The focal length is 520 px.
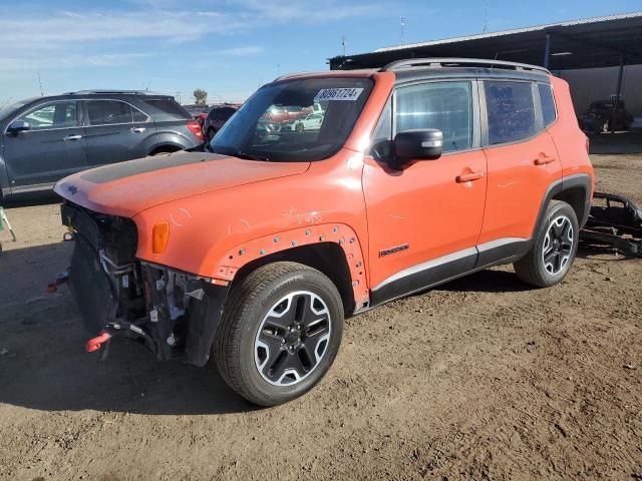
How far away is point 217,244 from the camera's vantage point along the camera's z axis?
8.57 ft

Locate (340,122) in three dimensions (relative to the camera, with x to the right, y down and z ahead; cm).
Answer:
(13, -76, 338)

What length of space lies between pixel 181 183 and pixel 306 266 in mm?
855

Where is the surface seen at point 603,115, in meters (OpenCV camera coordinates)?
(14.15, -6.26, 26.17)

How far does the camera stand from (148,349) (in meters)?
2.86

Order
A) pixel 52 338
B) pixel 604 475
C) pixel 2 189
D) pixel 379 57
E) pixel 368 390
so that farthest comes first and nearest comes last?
pixel 379 57, pixel 2 189, pixel 52 338, pixel 368 390, pixel 604 475

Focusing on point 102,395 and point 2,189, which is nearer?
point 102,395

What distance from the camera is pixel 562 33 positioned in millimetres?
20984

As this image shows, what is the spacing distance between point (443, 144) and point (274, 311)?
5.79 feet

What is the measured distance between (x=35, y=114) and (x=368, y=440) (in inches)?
329

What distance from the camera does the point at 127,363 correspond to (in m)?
3.59

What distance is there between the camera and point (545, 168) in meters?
4.37

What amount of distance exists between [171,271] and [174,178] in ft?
2.29

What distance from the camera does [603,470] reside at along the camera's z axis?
2.46 meters

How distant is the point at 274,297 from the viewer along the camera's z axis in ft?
9.21

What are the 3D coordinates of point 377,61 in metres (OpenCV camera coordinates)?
(2.77, -8.77, 25.56)

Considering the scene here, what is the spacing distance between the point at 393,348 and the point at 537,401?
1027mm

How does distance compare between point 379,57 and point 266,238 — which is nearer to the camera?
point 266,238

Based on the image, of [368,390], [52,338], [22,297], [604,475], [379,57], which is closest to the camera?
[604,475]

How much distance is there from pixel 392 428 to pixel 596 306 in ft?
8.22

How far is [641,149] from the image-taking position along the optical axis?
1748 centimetres

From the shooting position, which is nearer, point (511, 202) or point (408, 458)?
point (408, 458)

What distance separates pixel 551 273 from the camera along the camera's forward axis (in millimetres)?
4777
